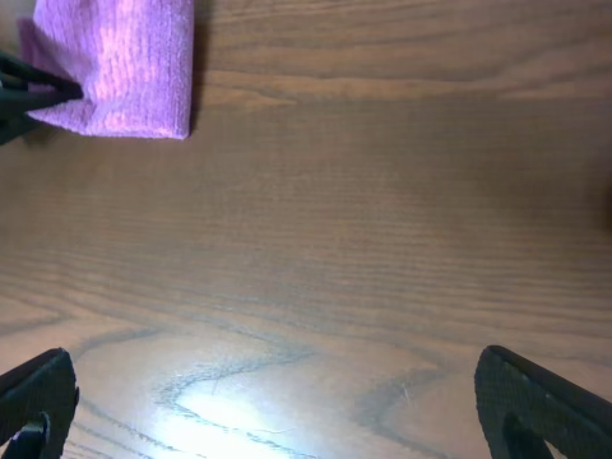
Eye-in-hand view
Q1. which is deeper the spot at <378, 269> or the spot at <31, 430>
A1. The spot at <378, 269>, by depth.

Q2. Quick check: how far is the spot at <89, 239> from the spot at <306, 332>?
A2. Close to 19.4 centimetres.

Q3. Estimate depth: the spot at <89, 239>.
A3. About 32.6 centimetres.

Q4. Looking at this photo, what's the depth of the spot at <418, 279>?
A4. Approximately 27.3 centimetres.

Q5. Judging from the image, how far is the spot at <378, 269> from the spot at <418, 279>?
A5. Approximately 2.6 centimetres.

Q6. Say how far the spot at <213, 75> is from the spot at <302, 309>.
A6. My estimate is 20.1 centimetres.

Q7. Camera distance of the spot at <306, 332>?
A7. Approximately 27.9 centimetres.

